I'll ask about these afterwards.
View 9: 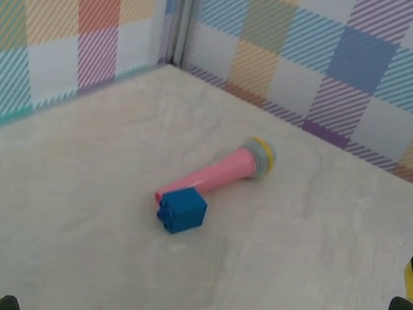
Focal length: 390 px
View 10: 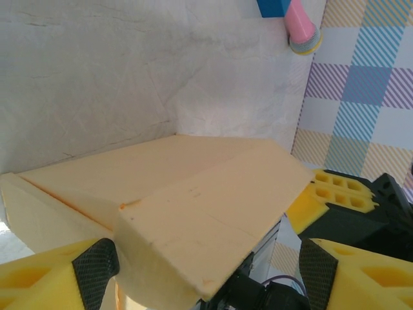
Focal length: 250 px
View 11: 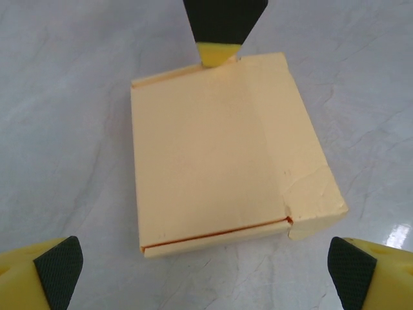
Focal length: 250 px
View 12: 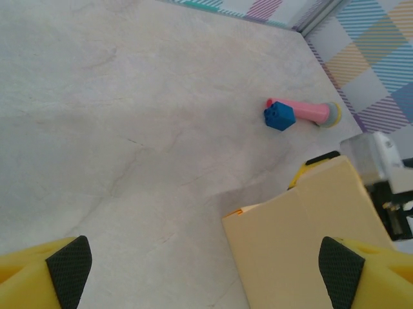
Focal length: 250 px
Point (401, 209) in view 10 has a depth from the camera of 18.1cm.
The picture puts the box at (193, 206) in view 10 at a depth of 11.4cm.
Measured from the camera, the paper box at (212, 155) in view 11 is 18.8cm away.
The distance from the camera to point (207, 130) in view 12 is 35.6cm.
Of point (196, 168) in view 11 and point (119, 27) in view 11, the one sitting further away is point (119, 27) in view 11.
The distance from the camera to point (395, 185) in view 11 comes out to 22.4cm.
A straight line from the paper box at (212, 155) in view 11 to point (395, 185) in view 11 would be 17.1cm long.
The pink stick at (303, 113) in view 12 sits 47.2cm from the camera.
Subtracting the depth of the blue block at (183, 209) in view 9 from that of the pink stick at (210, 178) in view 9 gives 6.5cm.
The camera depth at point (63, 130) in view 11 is 26.4cm.
